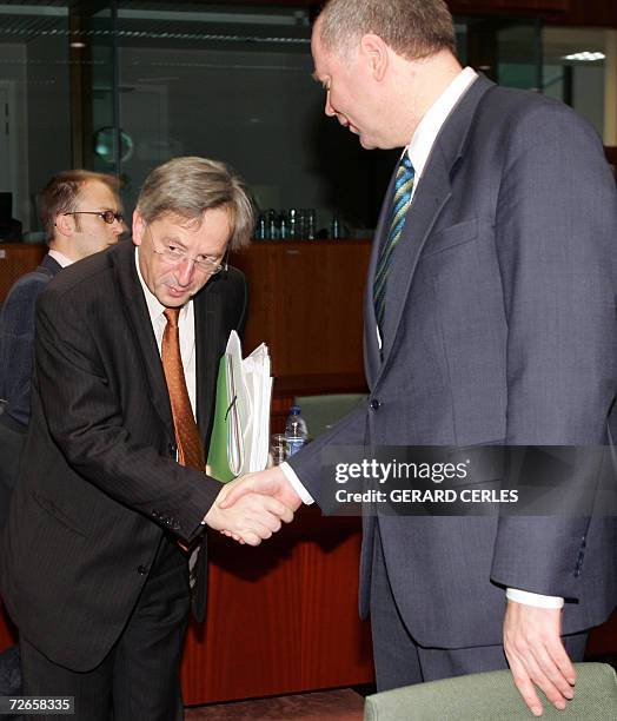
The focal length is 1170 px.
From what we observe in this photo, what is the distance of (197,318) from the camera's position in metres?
2.65

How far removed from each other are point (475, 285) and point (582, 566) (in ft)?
1.44

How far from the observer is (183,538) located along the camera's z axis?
2.46 m

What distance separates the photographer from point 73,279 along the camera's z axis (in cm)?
246

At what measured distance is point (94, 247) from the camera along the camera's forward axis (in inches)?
167

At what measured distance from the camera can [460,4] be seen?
784cm

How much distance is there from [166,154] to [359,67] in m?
7.41

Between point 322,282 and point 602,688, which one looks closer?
point 602,688

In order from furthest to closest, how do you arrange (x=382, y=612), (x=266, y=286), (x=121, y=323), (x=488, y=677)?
(x=266, y=286) → (x=121, y=323) → (x=382, y=612) → (x=488, y=677)

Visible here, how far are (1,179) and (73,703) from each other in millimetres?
6275

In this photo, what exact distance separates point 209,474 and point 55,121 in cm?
599

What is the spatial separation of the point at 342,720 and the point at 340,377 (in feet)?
7.34

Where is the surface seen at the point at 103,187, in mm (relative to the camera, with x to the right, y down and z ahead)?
(-782, -657, 4453)

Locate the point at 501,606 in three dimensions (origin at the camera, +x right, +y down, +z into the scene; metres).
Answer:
(0.30, 0.38, 1.80)

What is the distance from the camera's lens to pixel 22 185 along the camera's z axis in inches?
318

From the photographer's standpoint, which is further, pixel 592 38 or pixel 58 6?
pixel 592 38

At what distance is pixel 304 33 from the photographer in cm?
852

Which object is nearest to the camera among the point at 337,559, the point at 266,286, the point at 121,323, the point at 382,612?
the point at 382,612

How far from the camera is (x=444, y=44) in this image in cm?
189

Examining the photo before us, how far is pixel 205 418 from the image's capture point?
264 centimetres

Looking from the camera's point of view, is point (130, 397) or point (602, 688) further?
point (130, 397)

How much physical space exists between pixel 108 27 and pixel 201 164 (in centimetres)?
565

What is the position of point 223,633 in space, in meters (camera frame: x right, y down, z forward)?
(-0.27, 0.87, 3.72)
